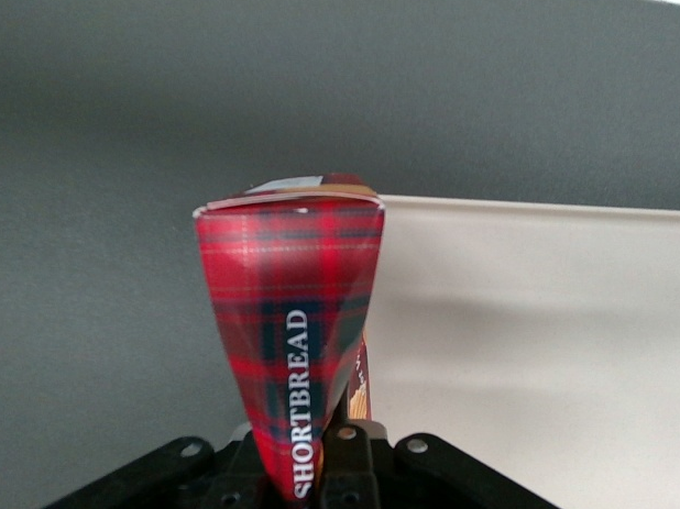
<question>Depth check: is pixel column 457, row 393 in front of pixel column 445, row 478 from the camera's point of view? True or false?</question>
<answer>False</answer>
<question>If I drew a straight line from pixel column 457, row 393 to pixel column 200, row 151, how long would it be (millimetres)? A rough figure will do.</question>
<answer>My estimate is 199 millimeters.</answer>
<question>How much distance lies between pixel column 534, row 113 and pixel column 445, row 478, point to point (millimetres)? A rough figure will do.</question>
<answer>230 millimeters or so.</answer>
<question>Checking: how far is pixel column 534, row 113 from my camera right now (millimetres)? A rough figure will do.</question>
<answer>It's 256 millimeters away.</answer>
<question>How far off is pixel column 592, row 89 from whoever took this picture (millimetres)? A rough figure will do.</question>
<answer>Looks like 260 millimeters.</answer>
<question>What's the range from the camera to pixel column 200, row 151 (millimetres)? A rough figure will do.</question>
<answer>236 millimeters.</answer>
<question>Depth estimate for pixel column 186, row 376, please. Give it in millimetres. A rough figure will do.</question>
<answer>232 millimeters from the camera.</answer>
